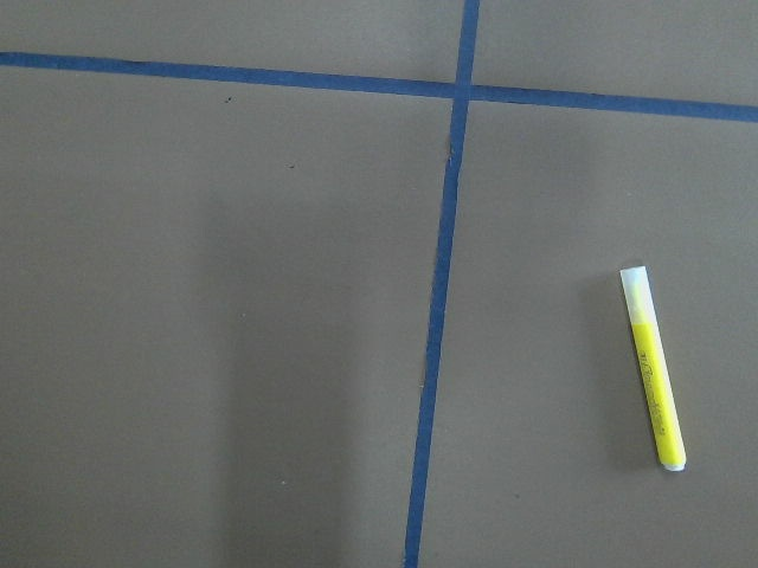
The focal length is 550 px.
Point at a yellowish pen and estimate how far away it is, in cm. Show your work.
Pixel: (643, 320)
Endpoints: (632, 267), (675, 470)
Apparent size = √((675 − 632)² + (470 − 267)²) = 208 px
Real size ≈ 13.5 cm
Distance from the camera = focal length × real size / apparent size = 550 × 13.5 / 208 = 35.7 cm
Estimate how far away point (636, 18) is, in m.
0.358
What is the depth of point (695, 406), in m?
0.360
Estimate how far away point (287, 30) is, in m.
0.375
